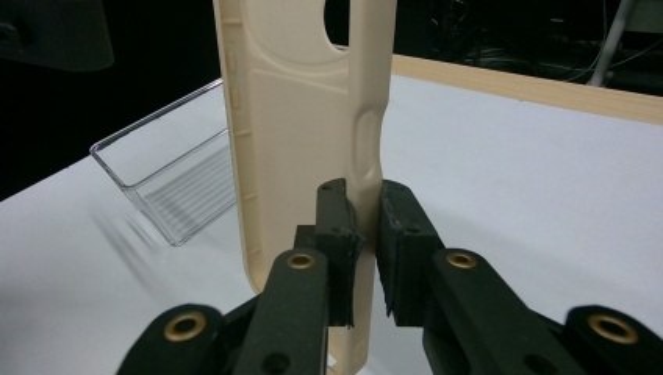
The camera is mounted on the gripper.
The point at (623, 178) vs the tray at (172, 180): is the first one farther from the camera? no
